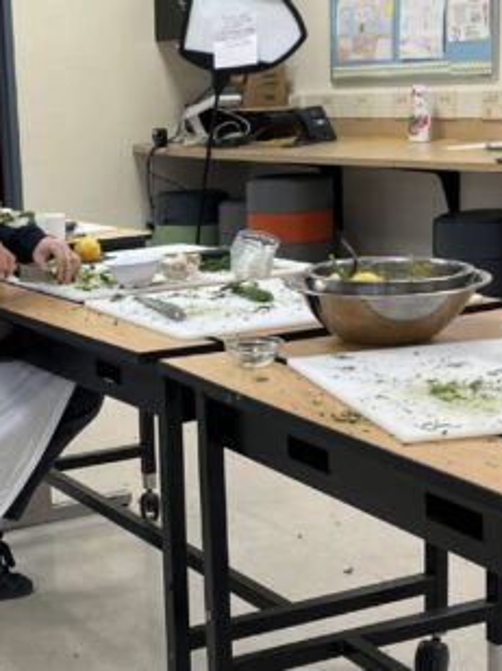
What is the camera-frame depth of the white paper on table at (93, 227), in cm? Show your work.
Edges: (76, 224), (116, 230)
True span across the view ≈ 10.8 cm
Span in pixels = sqrt((116 - 76)^2 + (230 - 224)^2) = 40 px
Focal length ≈ 1350 px
Distance from the camera = focal length * true span / span in pixels = 1350 * 10.8 / 40 = 364.5 cm
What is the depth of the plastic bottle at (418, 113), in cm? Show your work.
Edges: (422, 85), (419, 142)
True span across the view ≈ 23.8 cm
Span in pixels = sqrt((422 - 419)^2 + (142 - 85)^2) = 57 px
Distance from the camera = focal length * true span / span in pixels = 1350 * 23.8 / 57 = 563.7 cm
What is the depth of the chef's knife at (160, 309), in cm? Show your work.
Edges: (133, 297), (186, 317)
True span across the view ≈ 9.7 cm
Span in pixels = sqrt((186 - 133)^2 + (317 - 297)^2) = 57 px
Distance from the camera = focal length * true span / span in pixels = 1350 * 9.7 / 57 = 229.7 cm
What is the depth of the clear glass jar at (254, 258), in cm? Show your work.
Edges: (252, 230), (252, 280)
True span across the view ≈ 10.3 cm
Span in pixels = 280 - 230 = 50 px
Distance from the camera = focal length * true span / span in pixels = 1350 * 10.3 / 50 = 278.1 cm
